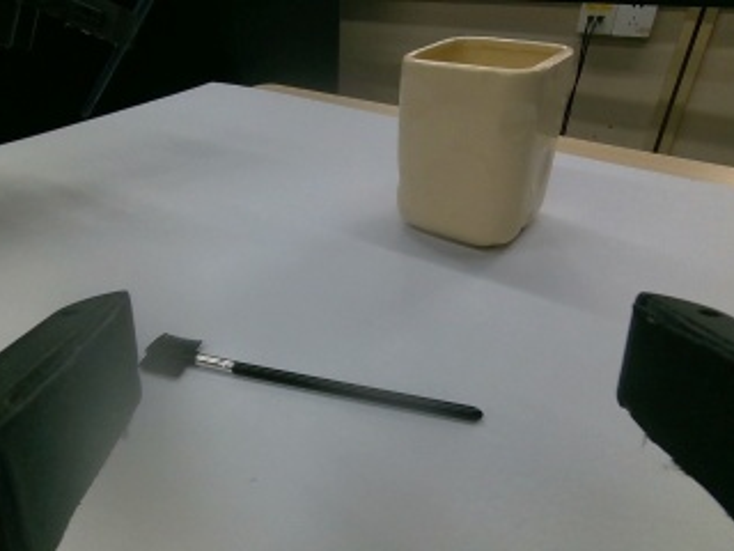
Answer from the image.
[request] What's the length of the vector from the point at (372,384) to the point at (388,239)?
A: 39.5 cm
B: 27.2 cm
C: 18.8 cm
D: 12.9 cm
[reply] D
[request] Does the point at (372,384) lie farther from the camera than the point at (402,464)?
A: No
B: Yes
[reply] B
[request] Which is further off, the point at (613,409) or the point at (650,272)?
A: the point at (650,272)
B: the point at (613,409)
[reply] A
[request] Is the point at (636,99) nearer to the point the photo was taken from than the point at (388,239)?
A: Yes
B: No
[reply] B
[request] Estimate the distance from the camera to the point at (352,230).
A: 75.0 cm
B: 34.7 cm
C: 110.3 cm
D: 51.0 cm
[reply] B
